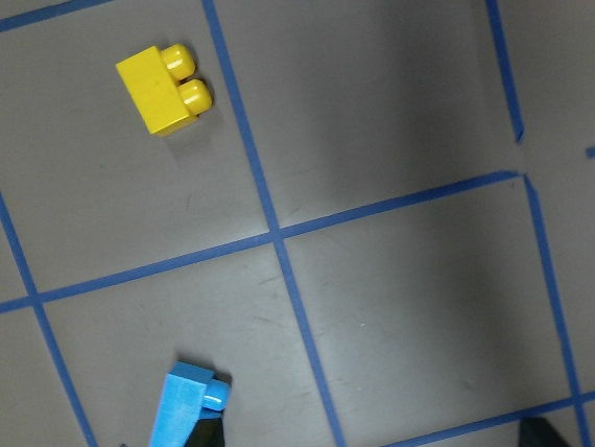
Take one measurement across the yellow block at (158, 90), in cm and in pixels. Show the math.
True span ~ 5.3 cm
Edge pixels: (135, 102), (191, 74)
Span in pixels = sqrt((191 - 135)**2 + (102 - 74)**2) = 63 px
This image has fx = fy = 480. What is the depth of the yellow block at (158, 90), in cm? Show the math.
Distance = focal length * true span / span in pixels = 480 * 5.3 / 63 = 40.4 cm
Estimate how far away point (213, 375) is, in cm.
46.9
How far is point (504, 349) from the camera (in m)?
0.47
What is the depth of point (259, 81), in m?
0.43
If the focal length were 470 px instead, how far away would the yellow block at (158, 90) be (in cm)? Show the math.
Distance = focal length * true span / span in pixels = 470 * 5.3 / 63 = 39.5 cm
